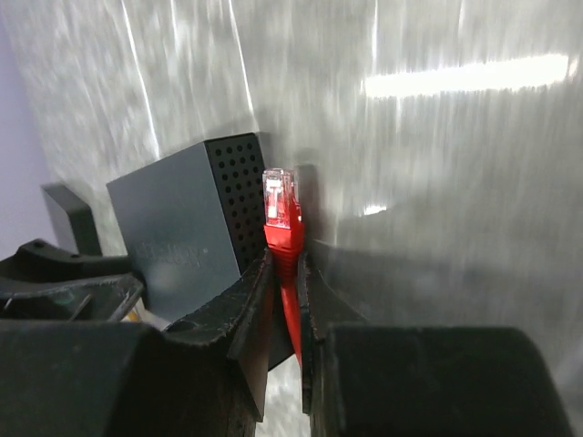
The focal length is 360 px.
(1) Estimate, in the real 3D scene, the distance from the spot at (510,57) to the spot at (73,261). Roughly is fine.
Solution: About 0.32 meters
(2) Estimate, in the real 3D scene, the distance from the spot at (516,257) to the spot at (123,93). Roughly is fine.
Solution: About 0.26 meters
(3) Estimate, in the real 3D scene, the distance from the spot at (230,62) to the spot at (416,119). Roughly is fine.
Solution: About 0.09 meters
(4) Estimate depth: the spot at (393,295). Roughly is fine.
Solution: About 0.12 meters
